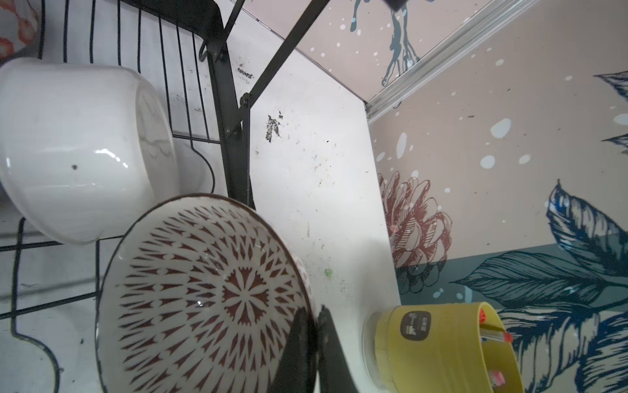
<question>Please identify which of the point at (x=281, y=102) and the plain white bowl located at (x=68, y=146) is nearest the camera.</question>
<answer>the plain white bowl located at (x=68, y=146)</answer>
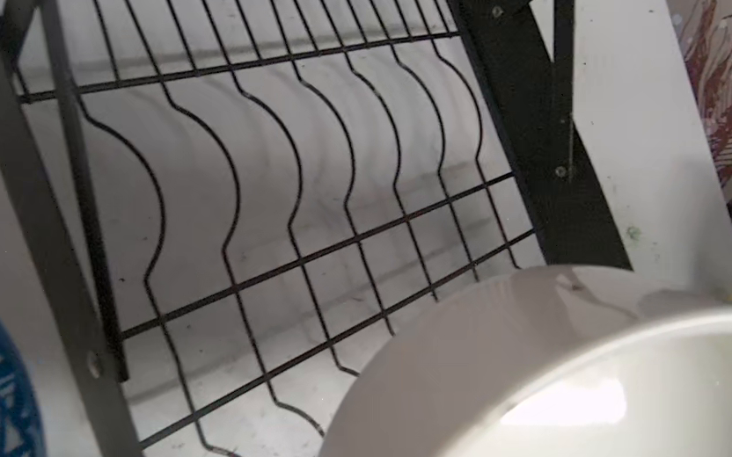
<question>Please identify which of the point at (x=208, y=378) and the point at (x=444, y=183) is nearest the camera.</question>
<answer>the point at (x=208, y=378)</answer>
